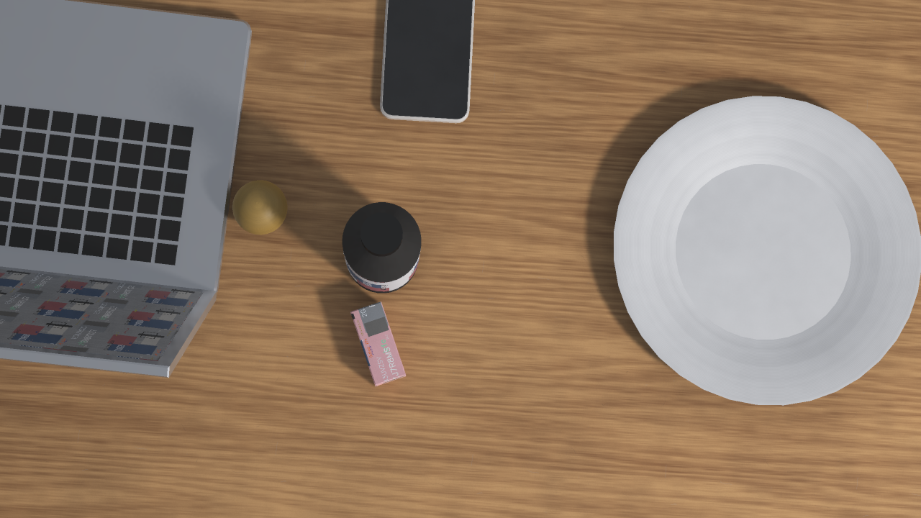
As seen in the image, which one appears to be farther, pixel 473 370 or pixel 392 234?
pixel 473 370

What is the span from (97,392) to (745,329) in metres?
0.515

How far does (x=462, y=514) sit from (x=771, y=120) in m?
0.402

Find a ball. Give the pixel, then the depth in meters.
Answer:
(260,207), 1.147 meters

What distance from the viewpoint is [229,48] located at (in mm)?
1192

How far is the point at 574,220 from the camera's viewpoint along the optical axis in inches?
47.28

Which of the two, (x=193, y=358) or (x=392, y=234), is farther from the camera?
(x=193, y=358)

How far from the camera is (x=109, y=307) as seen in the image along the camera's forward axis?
3.561 feet

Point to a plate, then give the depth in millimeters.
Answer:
[767, 250], 1201 millimeters

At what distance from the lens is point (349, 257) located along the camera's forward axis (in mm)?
1089

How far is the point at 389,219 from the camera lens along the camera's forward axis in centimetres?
105.6

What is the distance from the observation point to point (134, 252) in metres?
1.167

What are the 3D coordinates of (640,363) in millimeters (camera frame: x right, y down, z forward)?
(144, 84, 1189)

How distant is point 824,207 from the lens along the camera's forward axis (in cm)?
120.8

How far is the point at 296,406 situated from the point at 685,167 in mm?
365

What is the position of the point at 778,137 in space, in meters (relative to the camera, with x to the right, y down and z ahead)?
(0.258, -0.098, 1.206)

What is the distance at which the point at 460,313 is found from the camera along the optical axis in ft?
3.895

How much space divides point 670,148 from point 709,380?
187mm
